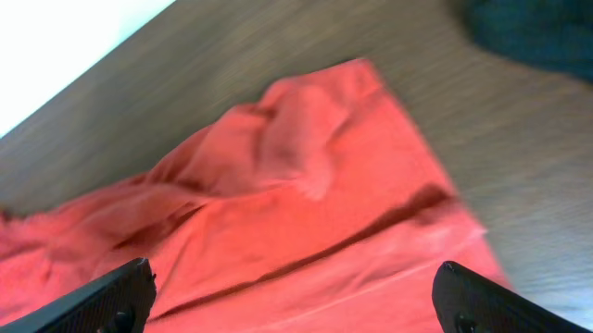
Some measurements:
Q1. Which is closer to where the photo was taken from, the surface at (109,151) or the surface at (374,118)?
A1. the surface at (374,118)

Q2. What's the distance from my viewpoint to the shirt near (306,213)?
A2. 10.6 in

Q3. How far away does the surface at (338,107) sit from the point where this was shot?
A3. 10.6 in

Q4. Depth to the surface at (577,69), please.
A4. 8.1 in

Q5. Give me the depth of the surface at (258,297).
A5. 10.9 in

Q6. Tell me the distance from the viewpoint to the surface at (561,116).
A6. 8.4 in

